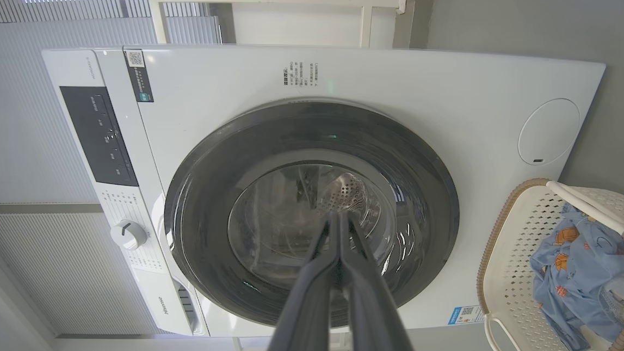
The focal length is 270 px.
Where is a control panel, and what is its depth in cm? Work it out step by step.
Location: (99, 137)
Edges: (82, 86), (115, 184)
Size in pixels = √((115 - 82)² + (184 - 86)²) = 103 px
Real size ≈ 14.6 cm
Depth = focal length × real size / size in pixels = 270 × 14.6 / 103 = 38.3 cm
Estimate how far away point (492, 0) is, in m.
0.635
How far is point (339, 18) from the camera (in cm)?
105.9
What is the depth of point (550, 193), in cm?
39.7
